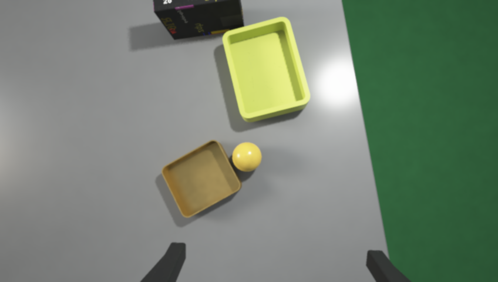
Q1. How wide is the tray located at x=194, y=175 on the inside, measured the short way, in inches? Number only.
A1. 3.1

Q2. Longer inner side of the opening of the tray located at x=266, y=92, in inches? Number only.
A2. 4.8

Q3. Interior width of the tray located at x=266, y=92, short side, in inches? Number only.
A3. 3.5

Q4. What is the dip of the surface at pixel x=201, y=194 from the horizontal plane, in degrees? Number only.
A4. 0

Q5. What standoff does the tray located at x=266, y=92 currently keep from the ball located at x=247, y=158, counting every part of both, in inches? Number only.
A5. 1.3

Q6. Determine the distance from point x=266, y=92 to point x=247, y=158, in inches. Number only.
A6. 4.4

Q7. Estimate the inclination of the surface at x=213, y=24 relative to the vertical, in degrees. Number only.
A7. 0

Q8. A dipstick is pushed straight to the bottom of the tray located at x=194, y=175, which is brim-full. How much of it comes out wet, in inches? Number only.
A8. 0.8

